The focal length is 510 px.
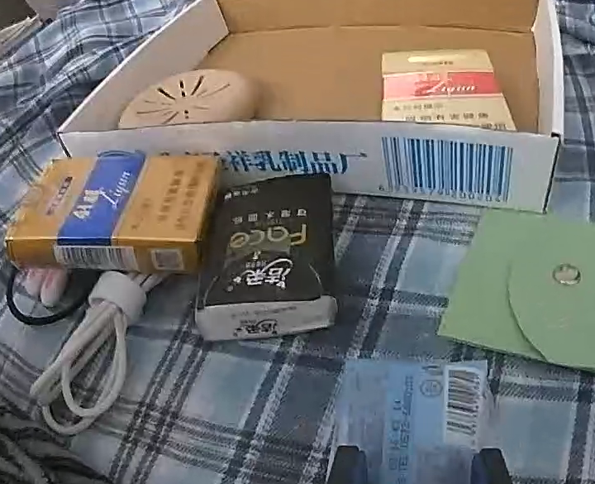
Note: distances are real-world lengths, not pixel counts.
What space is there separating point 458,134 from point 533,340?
0.077 meters

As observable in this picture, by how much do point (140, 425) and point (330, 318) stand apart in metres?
0.078

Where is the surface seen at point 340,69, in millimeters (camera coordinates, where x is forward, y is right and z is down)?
(296, 22, -104)

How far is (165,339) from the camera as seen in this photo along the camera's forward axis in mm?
191

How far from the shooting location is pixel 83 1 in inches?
18.24

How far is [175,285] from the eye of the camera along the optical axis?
20.7 cm

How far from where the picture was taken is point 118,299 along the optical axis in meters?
0.190

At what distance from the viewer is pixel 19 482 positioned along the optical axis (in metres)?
0.138

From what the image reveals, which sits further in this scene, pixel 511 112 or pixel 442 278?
pixel 511 112

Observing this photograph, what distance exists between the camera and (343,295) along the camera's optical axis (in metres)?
0.184

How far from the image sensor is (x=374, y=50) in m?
0.306

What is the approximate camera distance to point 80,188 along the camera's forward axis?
206 millimetres

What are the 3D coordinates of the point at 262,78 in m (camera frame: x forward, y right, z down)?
(0.310, -0.025, -0.103)

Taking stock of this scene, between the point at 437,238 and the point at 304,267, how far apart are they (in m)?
0.057

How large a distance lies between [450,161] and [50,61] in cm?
41.1

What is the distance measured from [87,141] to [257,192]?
0.347 feet

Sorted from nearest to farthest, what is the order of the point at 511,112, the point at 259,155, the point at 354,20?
1. the point at 259,155
2. the point at 511,112
3. the point at 354,20

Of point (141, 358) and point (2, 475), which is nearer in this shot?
point (2, 475)

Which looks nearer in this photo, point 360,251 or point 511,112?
point 360,251

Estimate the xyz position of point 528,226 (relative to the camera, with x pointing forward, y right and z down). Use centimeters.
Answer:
(18.2, 8.8, -0.8)

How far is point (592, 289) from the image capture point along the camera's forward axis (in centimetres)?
15.3

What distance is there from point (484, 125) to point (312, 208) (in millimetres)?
78

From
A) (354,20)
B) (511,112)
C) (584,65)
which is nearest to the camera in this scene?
(511,112)
